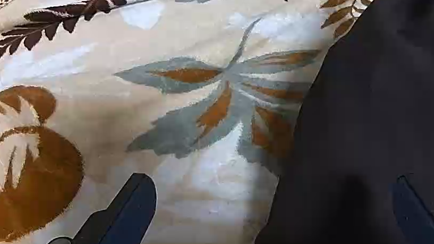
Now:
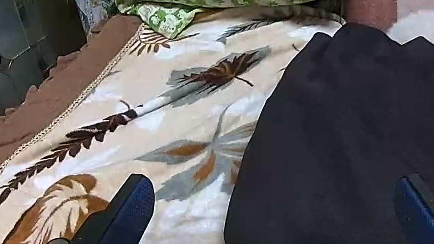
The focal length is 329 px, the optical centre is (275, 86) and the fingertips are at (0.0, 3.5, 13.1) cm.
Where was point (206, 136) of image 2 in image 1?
[222, 58]
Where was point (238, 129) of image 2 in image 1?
[264, 58]
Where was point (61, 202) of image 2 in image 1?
[2, 134]
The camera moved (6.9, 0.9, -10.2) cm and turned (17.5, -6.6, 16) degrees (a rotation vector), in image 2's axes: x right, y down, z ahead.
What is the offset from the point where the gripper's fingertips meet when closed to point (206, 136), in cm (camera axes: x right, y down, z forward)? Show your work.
In image 1: (222, 58)
Lens distortion: small
Corrected for the turn = (222, 58) rotated by (-17.5, 6.6, -16) degrees = (268, 169)
Parallax in x = 268 - 206 = 62 px
Pixels from centre = 268 - 275 = -7 px
Depth = (focal length · move right - pixels from centre · move ahead) / parallax = (329 · 6.9 - (-7) · (-10.2)) / 62 = (2270.1 - 71.4) / 62 = 2198.7 / 62 = 35.5 cm
Right of the camera ≈ -7.6 cm
Down from the camera ≈ 5.4 cm
Offset = (right, down, depth) - fingertips = (-7.6, 5.4, 35.5) - (0.0, 3.5, 13.1) = (-7.6, 1.9, 22.4) cm
Between the fingers? no
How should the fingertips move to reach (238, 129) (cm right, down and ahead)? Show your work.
In image 1: (264, 58)
Lens distortion: small
Corrected for the turn = (264, 58) rotated by (-17.5, 6.6, -16) degrees = (309, 157)
Parallax in x = 309 - 238 = 71 px
Pixels from centre = 309 - 275 = 34 px
Depth = (focal length · move right - pixels from centre · move ahead) / parallax = (329 · 6.9 - 34 · (-10.2)) / 71 = (2270.1 - (-346.8)) / 71 = 2616.9 / 71 = 36.9 cm
Right of the camera = (x - centre x) · depth / focal length = (238 - 275) · 36.9 / 329 = -4.1 cm
Down from the camera = (y - centre y) · depth / focal length = (129 - 86) · 36.9 / 329 = 4.8 cm
Offset = (right, down, depth) - fingertips = (-4.1, 4.8, 36.9) - (0.0, 3.5, 13.1) = (-4.1, 1.3, 23.8) cm
Between the fingers? no
